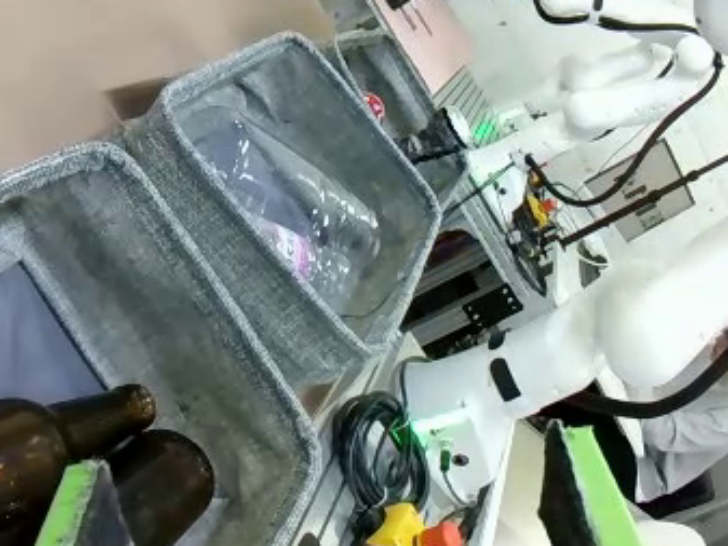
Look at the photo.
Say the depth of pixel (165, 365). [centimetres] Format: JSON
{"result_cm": 44.7}
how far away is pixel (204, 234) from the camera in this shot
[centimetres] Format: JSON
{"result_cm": 46.8}
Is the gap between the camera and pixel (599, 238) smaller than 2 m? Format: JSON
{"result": false}
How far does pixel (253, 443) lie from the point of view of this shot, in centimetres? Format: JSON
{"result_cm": 44.8}
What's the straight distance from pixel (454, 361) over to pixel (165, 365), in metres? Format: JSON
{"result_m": 0.648}
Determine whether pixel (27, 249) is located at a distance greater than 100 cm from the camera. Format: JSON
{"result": false}
